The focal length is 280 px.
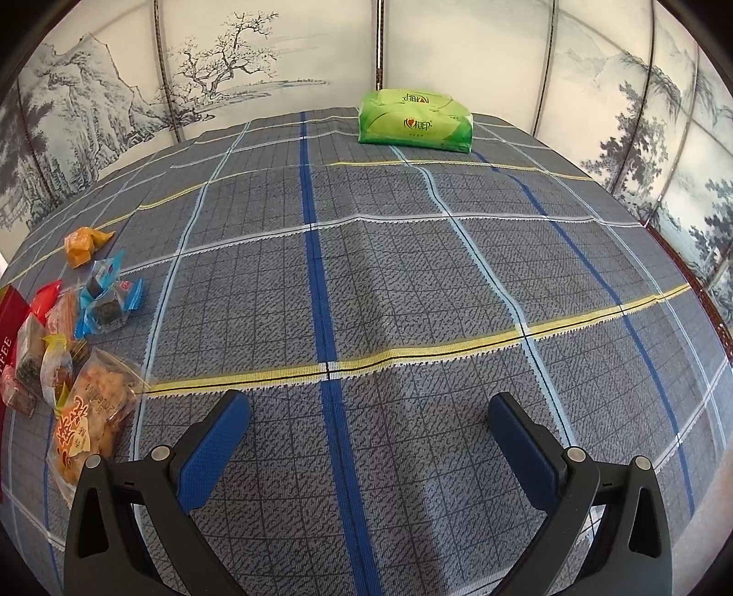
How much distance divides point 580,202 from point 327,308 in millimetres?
311

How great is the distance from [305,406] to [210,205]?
0.683 feet

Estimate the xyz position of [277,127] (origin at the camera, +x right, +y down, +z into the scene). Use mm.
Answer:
(-144, -291, 364)

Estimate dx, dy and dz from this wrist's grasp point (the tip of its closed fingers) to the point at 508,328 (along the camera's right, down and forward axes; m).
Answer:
(0.074, -0.027, 0.008)

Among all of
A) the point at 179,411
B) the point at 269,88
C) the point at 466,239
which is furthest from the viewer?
the point at 269,88

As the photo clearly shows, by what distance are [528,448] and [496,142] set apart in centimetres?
42.4

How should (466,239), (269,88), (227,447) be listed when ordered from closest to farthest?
(227,447) < (466,239) < (269,88)

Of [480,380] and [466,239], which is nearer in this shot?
[480,380]

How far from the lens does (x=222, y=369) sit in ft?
0.40

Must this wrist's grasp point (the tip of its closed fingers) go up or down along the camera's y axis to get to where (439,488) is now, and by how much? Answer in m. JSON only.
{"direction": "down", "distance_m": 0.032}

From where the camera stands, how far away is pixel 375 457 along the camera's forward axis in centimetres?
10.0

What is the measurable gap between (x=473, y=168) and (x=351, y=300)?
0.22 meters

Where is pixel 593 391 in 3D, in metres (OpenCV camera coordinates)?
(0.123, 0.044, 0.112)

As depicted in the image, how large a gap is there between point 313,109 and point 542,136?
69.0 cm

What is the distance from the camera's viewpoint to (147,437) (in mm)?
95

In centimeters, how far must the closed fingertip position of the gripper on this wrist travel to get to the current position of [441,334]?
4.3

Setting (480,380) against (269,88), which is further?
(269,88)

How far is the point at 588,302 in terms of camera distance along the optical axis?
0.488 feet

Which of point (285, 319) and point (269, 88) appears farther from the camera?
point (269, 88)

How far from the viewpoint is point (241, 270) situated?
0.530 ft

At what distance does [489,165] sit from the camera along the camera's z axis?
27.3cm

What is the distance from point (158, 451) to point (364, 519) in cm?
7.6

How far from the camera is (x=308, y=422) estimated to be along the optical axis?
0.359 feet

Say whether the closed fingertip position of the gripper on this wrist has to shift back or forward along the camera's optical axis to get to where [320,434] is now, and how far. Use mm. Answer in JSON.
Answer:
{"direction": "back", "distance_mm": 23}

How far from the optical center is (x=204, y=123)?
1.551 feet

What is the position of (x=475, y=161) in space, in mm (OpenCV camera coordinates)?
(124, -172, 276)

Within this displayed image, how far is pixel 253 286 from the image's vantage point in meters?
0.15
